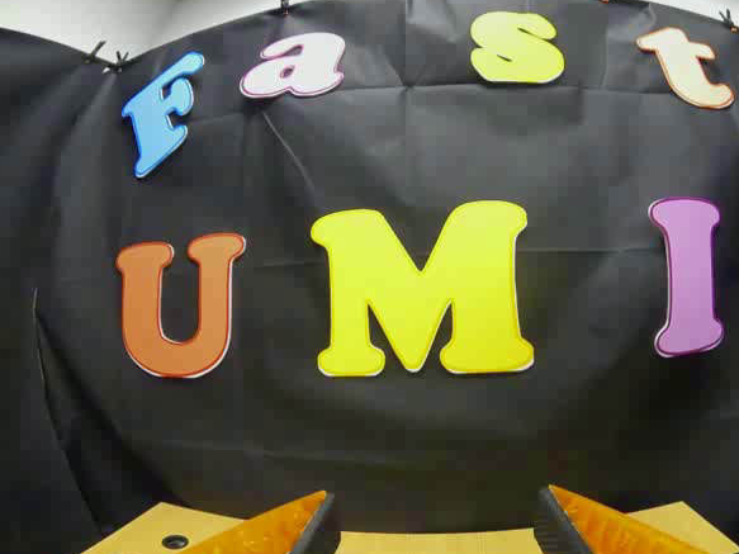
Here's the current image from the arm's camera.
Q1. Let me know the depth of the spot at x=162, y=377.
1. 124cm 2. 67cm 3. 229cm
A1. 2

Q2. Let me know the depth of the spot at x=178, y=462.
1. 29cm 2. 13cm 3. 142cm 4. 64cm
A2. 4

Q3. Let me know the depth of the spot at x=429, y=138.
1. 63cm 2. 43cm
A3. 1

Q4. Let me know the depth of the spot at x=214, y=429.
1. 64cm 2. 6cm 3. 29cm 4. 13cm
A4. 1

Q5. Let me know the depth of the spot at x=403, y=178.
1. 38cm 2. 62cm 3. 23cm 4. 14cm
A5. 2

